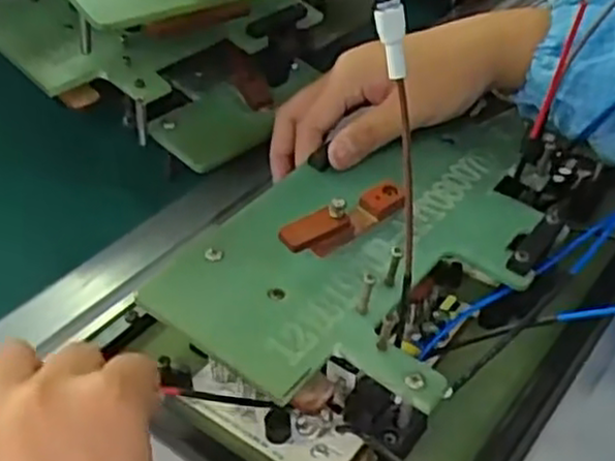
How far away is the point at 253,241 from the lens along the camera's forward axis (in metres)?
0.363

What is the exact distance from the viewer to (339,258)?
0.359 metres

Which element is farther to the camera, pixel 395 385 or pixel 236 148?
pixel 236 148

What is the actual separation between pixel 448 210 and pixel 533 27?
0.362 ft

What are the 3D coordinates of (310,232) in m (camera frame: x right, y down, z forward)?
(0.001, 0.001, 0.351)

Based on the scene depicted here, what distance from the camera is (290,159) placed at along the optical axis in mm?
431

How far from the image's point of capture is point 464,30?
1.341 feet

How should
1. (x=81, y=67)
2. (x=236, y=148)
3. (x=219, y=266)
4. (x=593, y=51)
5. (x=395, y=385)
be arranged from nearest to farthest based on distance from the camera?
(x=395, y=385) → (x=219, y=266) → (x=593, y=51) → (x=81, y=67) → (x=236, y=148)

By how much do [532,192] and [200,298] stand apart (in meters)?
0.199

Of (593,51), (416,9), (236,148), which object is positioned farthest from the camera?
(416,9)

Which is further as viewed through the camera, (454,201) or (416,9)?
(416,9)

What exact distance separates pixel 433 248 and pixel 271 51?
7.49 inches

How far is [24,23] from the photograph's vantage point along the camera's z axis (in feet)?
1.517

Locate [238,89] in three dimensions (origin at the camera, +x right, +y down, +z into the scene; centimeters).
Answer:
(-4.5, -9.2, 49.5)

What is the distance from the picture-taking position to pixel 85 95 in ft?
1.471

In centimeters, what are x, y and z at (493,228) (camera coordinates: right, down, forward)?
(9.4, -0.1, 39.0)

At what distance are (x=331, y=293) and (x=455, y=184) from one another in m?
0.107

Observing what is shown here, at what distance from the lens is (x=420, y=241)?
14.87 inches

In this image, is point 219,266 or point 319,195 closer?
point 219,266

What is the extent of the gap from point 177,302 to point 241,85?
0.703 ft

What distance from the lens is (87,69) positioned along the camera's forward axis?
1.398ft

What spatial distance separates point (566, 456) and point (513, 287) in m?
0.080

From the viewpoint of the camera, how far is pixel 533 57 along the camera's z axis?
0.401m
